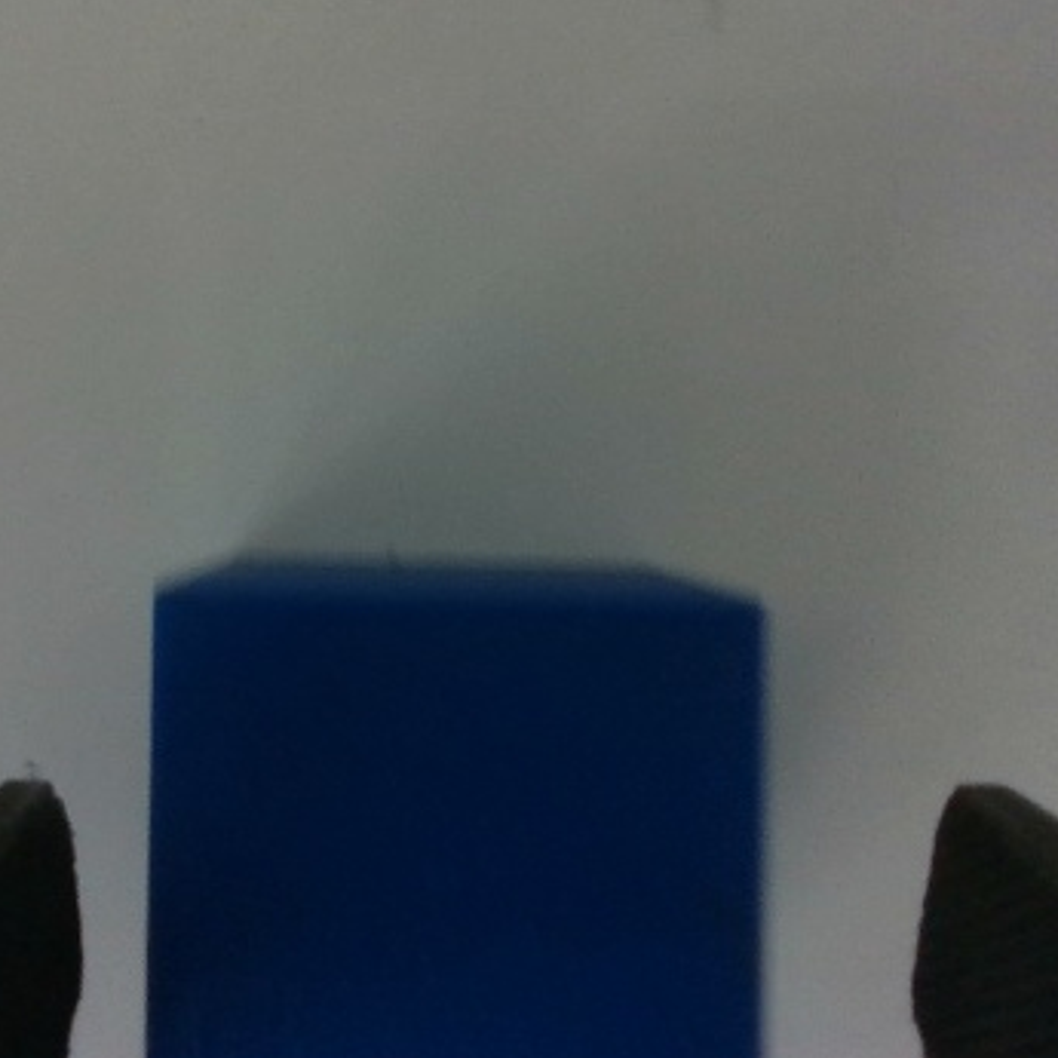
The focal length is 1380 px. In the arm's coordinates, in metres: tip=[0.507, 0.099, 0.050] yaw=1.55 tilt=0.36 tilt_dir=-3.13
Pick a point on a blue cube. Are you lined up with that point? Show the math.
Blue cube: pixel (458, 820)
Where the gripper would land: (495, 879)
Gap right in the image: about -0.004 m
Gap up in the image: about 0.005 m
Image right, in the arm's axes = (cos(yaw), sin(yaw)) = (cos(1.55), sin(1.55)) = (0.021, 1.000)
Image up, in the arm's axes = (-sin(yaw), cos(yaw)) = (-1.000, 0.021)
Move = gap right * image right + gap up * image up = -0.004 * (0.021, 1.000) + 0.005 * (-1.000, 0.021) = (-0.005, -0.004) m
New position = tip + move = (0.507, 0.099) + (-0.005, -0.004) = (0.502, 0.095) m
Distance to move = sqrt((-0.005)^2 + (-0.004)^2) = 0.006 m
Lined up (within 0.02 m)? 0.006 < 0.02, so yes
